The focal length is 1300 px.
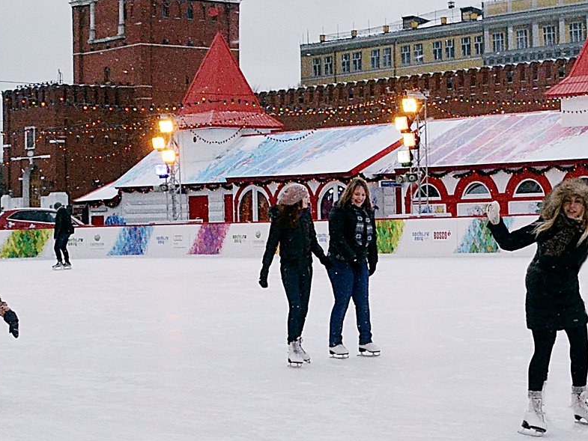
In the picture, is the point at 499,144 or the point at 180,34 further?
the point at 180,34

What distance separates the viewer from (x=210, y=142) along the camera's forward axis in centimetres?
3881

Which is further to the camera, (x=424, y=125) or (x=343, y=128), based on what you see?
(x=343, y=128)

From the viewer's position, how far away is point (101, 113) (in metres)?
47.9

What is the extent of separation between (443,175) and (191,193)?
29.5 ft

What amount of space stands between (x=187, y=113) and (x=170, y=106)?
32.8ft

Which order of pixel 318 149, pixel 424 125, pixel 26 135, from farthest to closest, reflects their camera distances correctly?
1. pixel 26 135
2. pixel 318 149
3. pixel 424 125

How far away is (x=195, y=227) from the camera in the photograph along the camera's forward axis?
25.9m

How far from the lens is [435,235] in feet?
75.7

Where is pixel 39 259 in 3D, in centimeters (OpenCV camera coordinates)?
(-528, 81, 2672)

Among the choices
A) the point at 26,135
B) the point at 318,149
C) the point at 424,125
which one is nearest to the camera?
the point at 424,125

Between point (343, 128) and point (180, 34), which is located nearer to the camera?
point (343, 128)

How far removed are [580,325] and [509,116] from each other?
27677 mm

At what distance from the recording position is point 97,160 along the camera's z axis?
157 ft

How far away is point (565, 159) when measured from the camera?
28.8 metres

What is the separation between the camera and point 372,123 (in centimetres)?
4030

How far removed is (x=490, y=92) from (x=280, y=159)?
7.31m

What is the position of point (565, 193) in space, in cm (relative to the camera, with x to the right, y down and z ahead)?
(125, -12, 601)

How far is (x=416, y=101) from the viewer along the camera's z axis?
25.9 m

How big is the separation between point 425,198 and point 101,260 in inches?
362

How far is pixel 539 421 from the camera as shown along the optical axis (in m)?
5.91

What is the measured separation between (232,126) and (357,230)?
30.3 m

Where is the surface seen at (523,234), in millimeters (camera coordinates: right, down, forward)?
(1081, 67, 6163)
